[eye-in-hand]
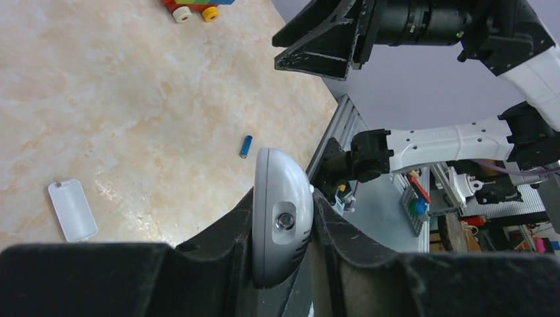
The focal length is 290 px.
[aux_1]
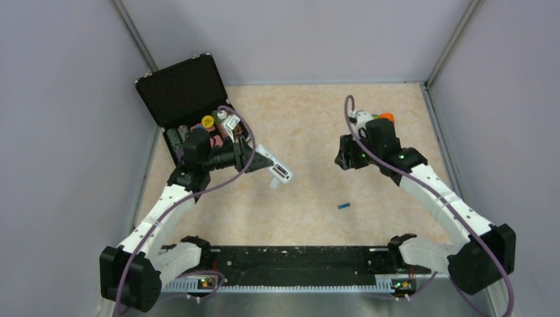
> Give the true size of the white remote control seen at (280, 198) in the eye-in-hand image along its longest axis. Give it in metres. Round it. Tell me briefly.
Around 0.04 meters long.
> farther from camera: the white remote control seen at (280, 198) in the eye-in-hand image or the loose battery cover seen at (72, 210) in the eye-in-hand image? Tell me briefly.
Farther: the loose battery cover
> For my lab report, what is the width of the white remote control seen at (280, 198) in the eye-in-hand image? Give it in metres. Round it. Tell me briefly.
Around 0.02 meters across.
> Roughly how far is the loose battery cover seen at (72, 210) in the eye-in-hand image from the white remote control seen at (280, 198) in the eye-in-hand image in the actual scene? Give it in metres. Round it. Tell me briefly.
About 0.28 meters apart.
